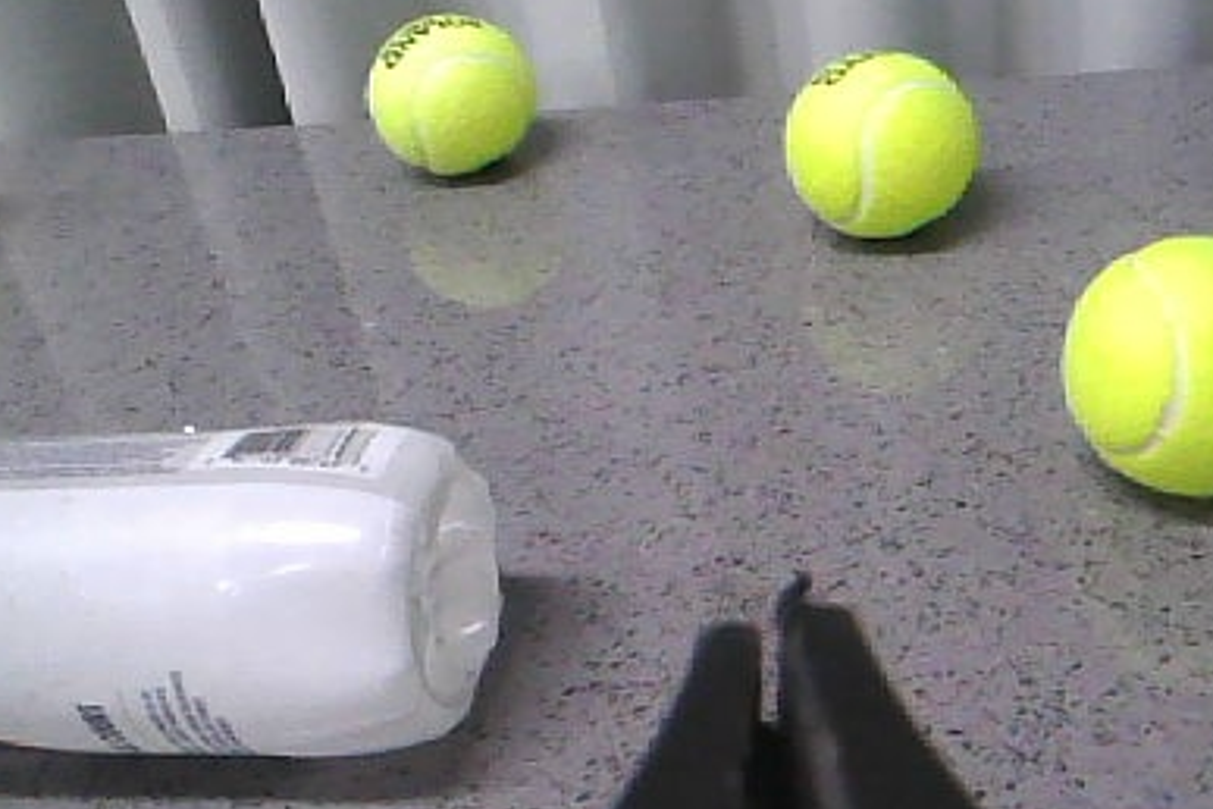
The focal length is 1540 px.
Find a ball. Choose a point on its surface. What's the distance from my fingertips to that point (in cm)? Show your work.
Where the fingertips would meet: at (791, 732), depth ≈ 11.7 cm
Ball: at (1195, 352), depth ≈ 36.7 cm
Forward = object depth - fingertip depth = 36.7 - 11.7 = 25.0 cm
Right of the fingertips ≈ 10.2 cm
Down from the fingertips ≈ -2.1 cm
Distance = √(forward² + right² + down²) = √(25.0² + 10.2² + (-2.1)²) = 27.1 cm
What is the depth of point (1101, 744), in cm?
33.0
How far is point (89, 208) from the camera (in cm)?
66.9
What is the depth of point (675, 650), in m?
0.374
